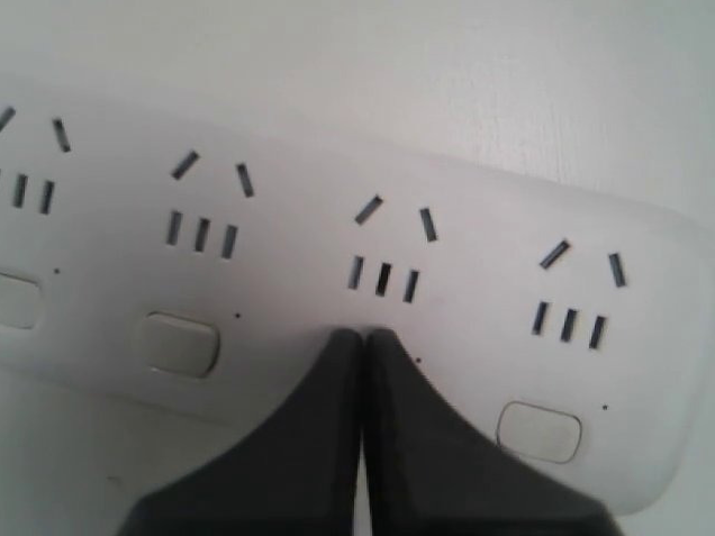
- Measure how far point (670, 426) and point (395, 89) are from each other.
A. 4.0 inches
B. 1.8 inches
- A
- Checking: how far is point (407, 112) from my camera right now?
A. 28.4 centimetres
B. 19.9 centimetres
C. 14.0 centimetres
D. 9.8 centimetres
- C
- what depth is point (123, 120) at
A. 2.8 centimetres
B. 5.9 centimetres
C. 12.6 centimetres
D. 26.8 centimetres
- C
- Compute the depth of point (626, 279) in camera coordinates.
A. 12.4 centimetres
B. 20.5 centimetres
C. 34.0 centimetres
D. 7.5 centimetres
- A
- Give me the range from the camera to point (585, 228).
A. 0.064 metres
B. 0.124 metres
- B
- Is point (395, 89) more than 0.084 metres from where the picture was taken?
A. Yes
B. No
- A
